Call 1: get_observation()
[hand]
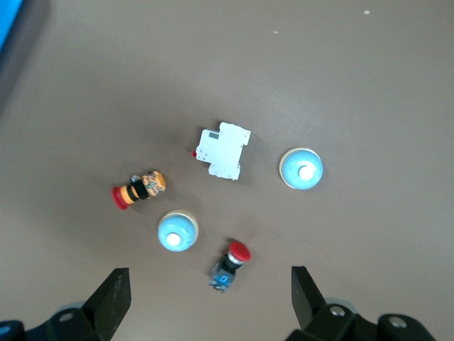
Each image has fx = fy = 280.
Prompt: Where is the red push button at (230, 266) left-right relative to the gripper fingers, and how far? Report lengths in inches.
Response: 0.7 inches right

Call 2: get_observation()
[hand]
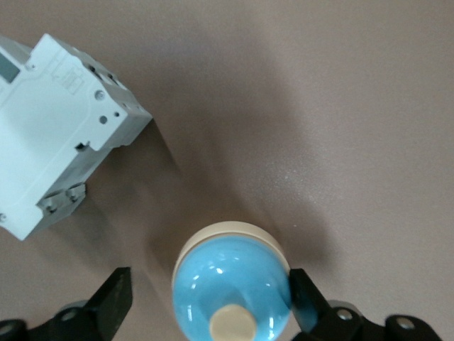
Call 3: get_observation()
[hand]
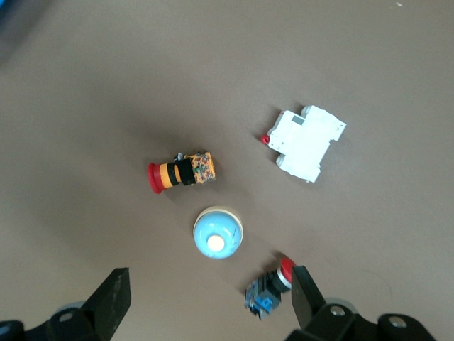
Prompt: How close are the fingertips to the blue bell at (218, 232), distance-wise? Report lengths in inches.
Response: about 6.3 inches

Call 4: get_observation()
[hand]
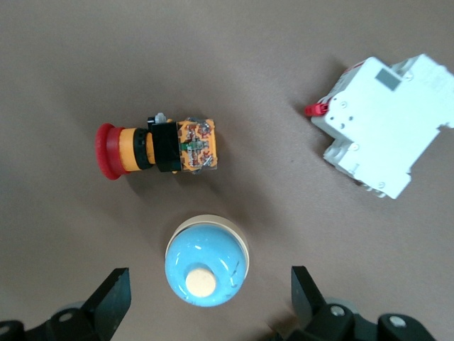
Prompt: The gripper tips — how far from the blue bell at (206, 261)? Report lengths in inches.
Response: about 0.7 inches

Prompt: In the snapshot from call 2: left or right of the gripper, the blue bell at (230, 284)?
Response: right

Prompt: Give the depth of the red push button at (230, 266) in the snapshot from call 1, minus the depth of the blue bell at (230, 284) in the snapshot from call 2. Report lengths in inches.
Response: 12.2 inches

